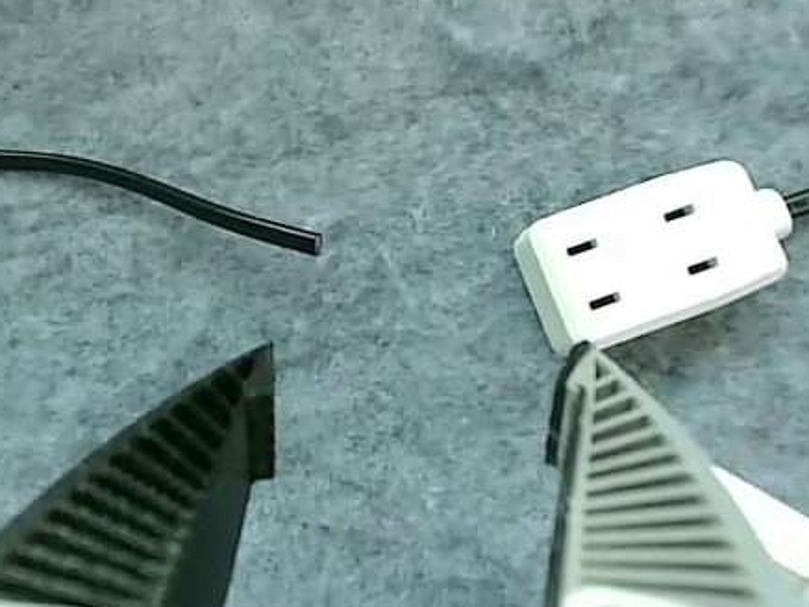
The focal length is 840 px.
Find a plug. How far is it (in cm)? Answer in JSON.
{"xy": [634, 261], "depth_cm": 16.6}
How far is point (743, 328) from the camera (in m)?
0.182
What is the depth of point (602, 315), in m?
0.166
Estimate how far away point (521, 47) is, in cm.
19.3
